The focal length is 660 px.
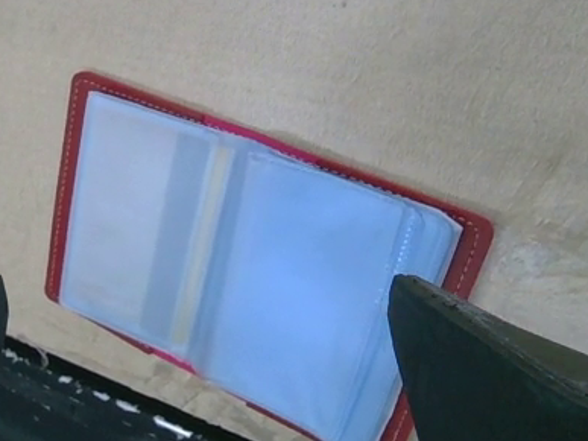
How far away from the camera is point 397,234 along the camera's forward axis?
0.212 meters

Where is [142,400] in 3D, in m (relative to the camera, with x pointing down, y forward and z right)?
(0.078, 0.284, -0.066)

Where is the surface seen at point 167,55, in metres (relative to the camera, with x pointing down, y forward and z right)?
(-0.059, 0.230, -0.045)

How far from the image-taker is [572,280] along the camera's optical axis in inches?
8.09

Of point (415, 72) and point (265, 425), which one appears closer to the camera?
point (415, 72)

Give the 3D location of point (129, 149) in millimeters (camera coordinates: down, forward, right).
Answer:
(-26, 237, -61)

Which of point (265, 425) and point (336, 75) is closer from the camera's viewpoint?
point (336, 75)

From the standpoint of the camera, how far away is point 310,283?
0.227 meters

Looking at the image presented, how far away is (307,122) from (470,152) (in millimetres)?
51

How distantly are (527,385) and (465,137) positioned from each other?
0.403 ft

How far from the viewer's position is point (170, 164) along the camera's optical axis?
0.234 m

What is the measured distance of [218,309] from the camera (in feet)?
0.809

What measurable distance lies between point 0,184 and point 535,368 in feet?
0.810

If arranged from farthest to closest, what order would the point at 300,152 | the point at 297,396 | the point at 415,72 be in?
the point at 297,396 → the point at 300,152 → the point at 415,72

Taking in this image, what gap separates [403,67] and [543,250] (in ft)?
0.222

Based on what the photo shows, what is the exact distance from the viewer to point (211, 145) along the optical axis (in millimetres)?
227

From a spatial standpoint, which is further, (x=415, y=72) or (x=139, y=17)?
(x=139, y=17)

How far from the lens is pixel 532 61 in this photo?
0.191 meters

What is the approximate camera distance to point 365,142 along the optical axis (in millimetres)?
215

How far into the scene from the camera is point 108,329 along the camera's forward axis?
27.1 cm

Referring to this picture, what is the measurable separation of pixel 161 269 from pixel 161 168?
0.133ft

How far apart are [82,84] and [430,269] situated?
0.465ft

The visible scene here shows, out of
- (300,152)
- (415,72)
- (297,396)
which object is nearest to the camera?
(415,72)
